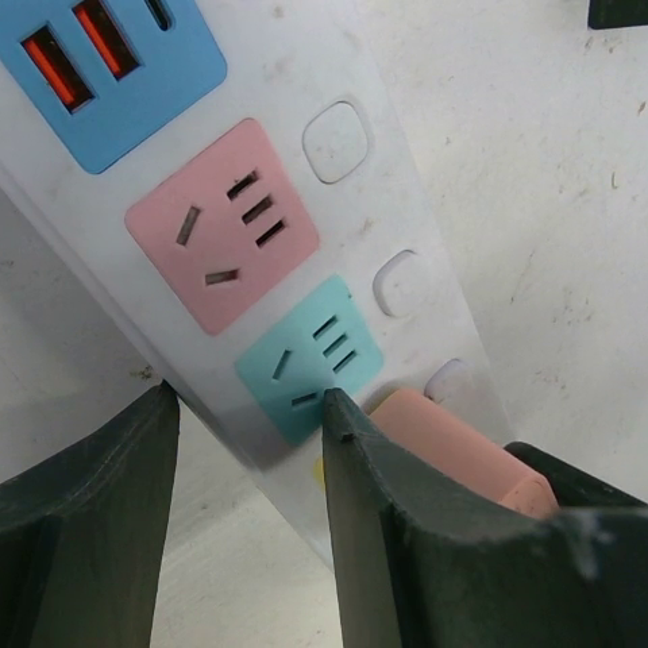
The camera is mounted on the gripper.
In the camera image, which side of the gripper is the teal outlet on: left or right?
right
Answer right or left: where is the teal outlet relative to the plug in the photo?
left
